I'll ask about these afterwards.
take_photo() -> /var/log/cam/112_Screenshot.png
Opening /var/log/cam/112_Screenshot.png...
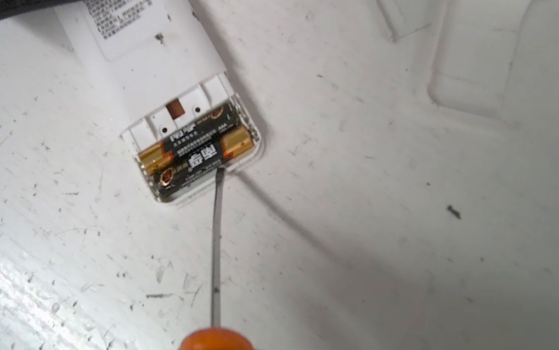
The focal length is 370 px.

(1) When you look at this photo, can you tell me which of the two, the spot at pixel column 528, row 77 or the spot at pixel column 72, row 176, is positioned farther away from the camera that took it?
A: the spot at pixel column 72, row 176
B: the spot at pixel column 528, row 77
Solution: B
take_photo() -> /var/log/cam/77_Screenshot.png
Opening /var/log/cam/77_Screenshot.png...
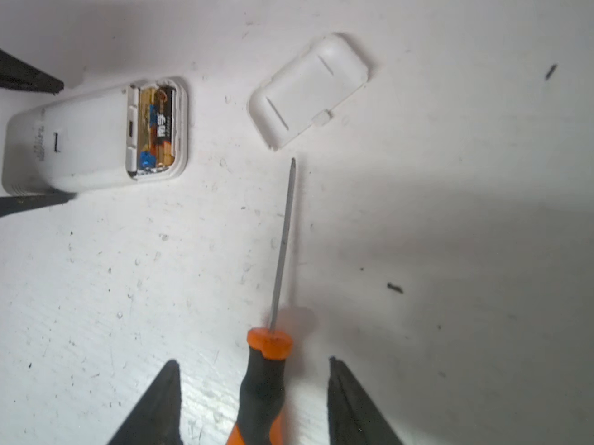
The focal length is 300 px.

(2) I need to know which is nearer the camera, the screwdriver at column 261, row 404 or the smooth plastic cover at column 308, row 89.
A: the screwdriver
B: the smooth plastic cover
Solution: A
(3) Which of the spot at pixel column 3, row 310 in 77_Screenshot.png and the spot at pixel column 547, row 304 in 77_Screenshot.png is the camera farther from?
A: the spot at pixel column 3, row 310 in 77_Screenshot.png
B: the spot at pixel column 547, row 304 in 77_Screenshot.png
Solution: A
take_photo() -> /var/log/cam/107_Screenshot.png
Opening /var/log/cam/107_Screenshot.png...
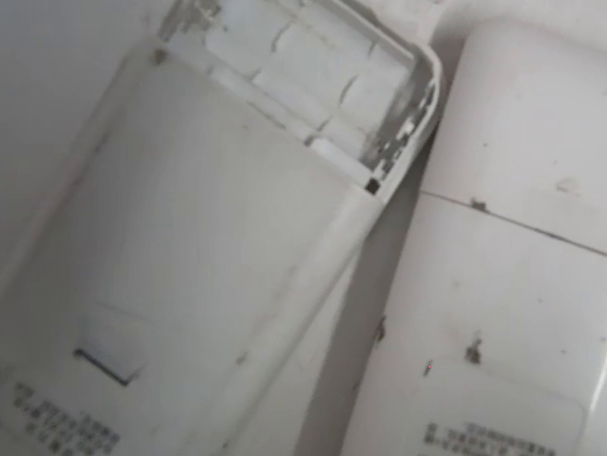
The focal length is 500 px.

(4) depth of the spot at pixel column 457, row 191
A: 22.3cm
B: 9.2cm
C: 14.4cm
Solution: B
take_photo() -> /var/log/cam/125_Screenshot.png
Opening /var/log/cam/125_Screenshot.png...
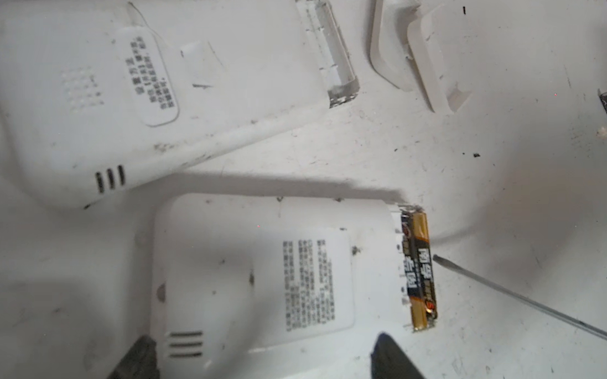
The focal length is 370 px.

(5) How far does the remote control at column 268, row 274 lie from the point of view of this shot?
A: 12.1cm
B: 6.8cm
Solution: A
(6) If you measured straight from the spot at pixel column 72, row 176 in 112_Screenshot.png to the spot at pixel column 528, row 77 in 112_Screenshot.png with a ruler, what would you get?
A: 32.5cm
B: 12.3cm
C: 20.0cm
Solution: C
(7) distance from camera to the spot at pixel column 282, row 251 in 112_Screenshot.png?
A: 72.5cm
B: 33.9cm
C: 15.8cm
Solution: C
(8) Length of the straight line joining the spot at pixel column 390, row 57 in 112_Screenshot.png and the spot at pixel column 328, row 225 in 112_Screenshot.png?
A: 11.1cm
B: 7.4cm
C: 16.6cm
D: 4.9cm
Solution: B
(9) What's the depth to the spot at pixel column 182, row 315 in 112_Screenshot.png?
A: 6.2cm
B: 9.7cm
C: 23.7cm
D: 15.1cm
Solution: D
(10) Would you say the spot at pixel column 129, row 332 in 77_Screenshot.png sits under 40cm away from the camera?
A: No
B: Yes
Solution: B
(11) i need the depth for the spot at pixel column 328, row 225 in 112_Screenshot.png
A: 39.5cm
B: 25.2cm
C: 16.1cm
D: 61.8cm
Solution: C
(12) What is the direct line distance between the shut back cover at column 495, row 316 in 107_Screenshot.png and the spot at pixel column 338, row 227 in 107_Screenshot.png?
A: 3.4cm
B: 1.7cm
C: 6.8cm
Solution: A
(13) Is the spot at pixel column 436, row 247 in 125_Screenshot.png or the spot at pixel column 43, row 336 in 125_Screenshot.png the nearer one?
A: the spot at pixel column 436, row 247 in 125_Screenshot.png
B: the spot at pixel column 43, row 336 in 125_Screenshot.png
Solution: B
